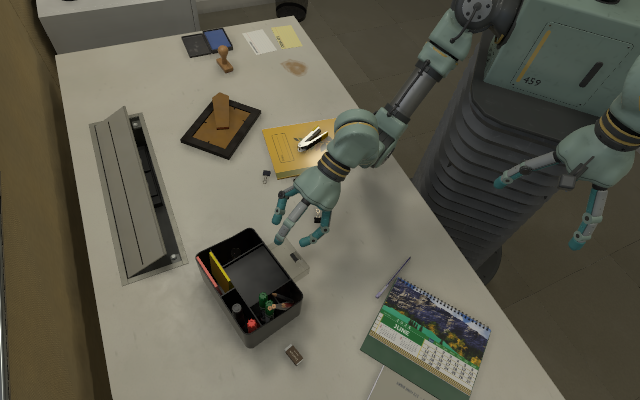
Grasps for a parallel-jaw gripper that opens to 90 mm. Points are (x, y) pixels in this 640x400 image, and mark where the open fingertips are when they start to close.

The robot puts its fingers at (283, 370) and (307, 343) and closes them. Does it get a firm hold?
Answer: Yes

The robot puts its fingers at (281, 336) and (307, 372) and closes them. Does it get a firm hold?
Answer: No

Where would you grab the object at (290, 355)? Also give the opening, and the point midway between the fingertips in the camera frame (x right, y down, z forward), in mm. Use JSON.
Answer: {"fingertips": [[285, 362], [302, 346]], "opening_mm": 45, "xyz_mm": [-52, 308, 783]}

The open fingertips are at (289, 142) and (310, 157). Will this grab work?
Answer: No

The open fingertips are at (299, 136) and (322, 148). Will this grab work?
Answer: Yes

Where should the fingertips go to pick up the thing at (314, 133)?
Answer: [[301, 135], [322, 146]]

